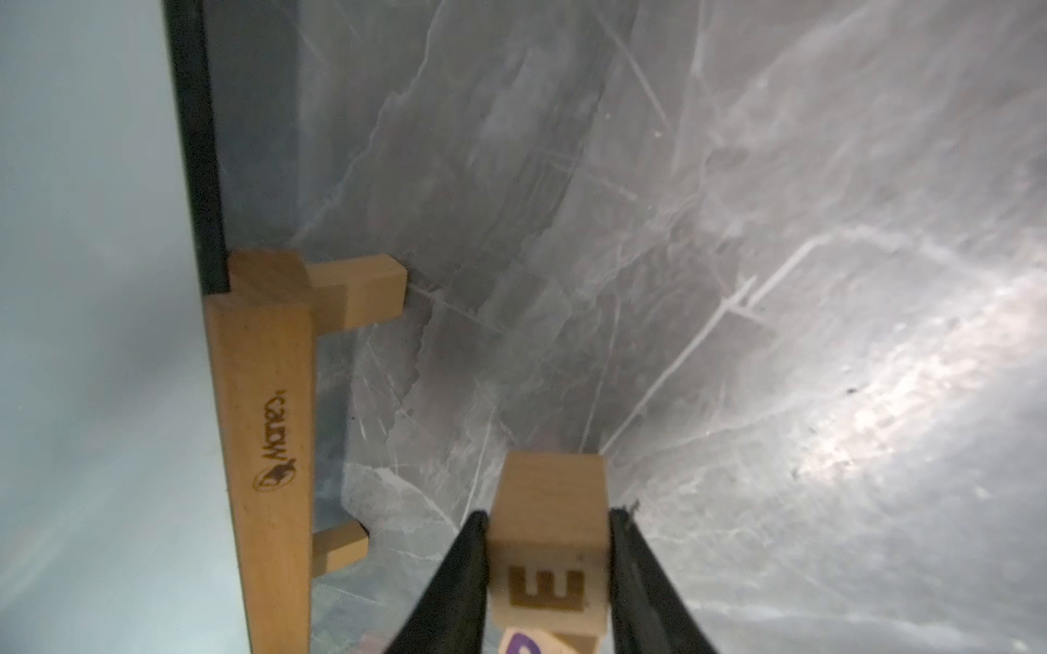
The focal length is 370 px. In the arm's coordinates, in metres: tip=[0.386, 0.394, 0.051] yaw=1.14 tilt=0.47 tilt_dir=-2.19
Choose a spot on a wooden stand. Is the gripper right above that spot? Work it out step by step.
Wooden stand: at (289, 301)
Going straight down, the gripper lands at: (536, 529)
Gap right in the picture ≈ -0.060 m
Gap up in the picture ≈ 0.053 m
Picture right, in the arm's axes = (cos(yaw), sin(yaw)) = (cos(1.14), sin(1.14)) = (0.418, 0.909)
Picture up, in the arm's axes = (-sin(yaw), cos(yaw)) = (-0.909, 0.418)
Move = gap right * picture right + gap up * picture up = -0.060 * (0.418, 0.909) + 0.053 * (-0.909, 0.418) = (-0.073, -0.032) m
Target = tip + move = (0.386, 0.394) + (-0.073, -0.032) = (0.313, 0.362) m
Length of the move = sqrt((-0.073)^2 + (-0.032)^2) = 0.080 m
Lined up (within 0.02 m)? 0.080 >= 0.02, so no
